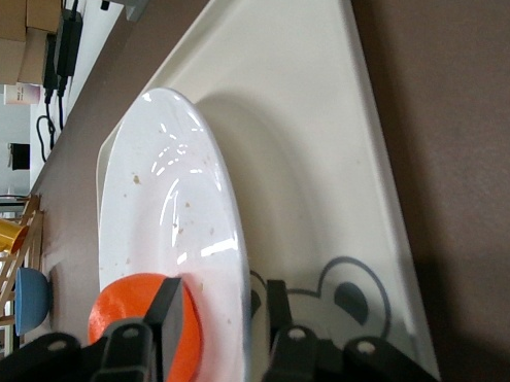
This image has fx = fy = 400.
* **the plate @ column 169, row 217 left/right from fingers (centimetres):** 4 left
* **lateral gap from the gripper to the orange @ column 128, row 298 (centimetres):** 6 left
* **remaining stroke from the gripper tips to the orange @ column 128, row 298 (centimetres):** 6
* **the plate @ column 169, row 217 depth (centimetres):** 28
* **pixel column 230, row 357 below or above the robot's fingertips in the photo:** below
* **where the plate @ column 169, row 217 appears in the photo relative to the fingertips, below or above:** above
